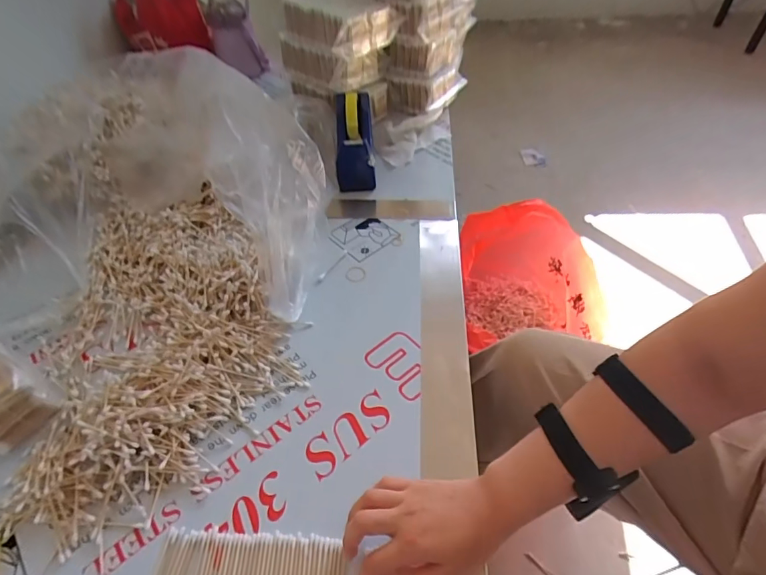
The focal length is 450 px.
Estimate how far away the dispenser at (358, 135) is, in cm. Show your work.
Edge pixels: (350, 91), (357, 191)
Actual span ≈ 19.1 cm
Span in the image = √((357 − 350)² + (191 − 91)²) = 100 px
Distance from the camera = focal length × actual span / span in the image = 450 × 19.1 / 100 = 86.0 cm
